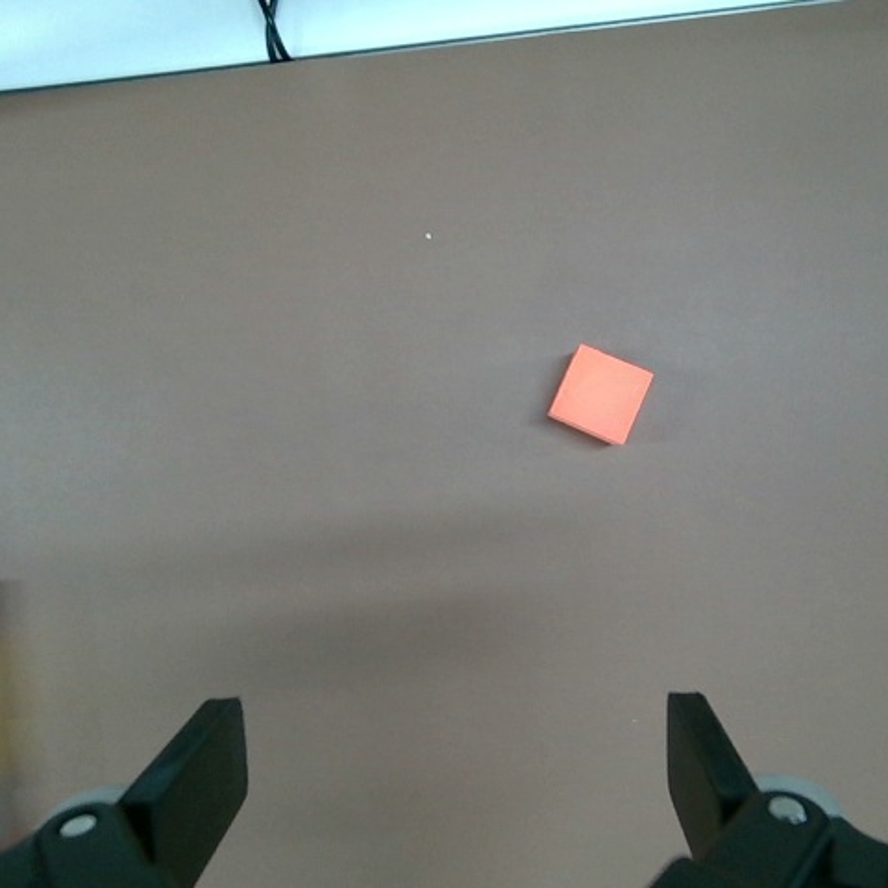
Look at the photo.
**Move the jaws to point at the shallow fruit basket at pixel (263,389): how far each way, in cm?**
I can't spot any shallow fruit basket.

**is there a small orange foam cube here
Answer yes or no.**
yes

